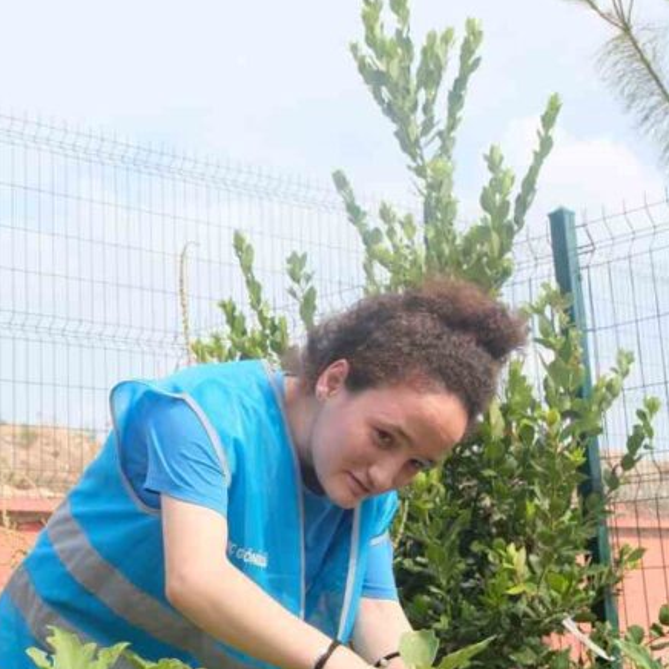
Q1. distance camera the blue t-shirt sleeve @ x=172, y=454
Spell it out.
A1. two hundred fifty-seven centimetres

